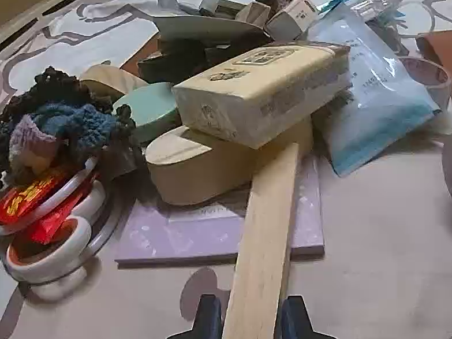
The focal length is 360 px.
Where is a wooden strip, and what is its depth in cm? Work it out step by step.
Position in the image: (264, 245)
Endpoints: (239, 249), (289, 257)
Apparent size = √((289 - 239)² + (257 - 249)²) = 51 px
True size ≈ 1.9 cm
Distance = focal length × true size / apparent size = 360 × 1.9 / 51 = 13.4 cm
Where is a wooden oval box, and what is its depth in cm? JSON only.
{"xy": [203, 163], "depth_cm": 15.2}
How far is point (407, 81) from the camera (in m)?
0.163
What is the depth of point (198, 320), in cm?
10.5
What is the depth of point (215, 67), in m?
0.159
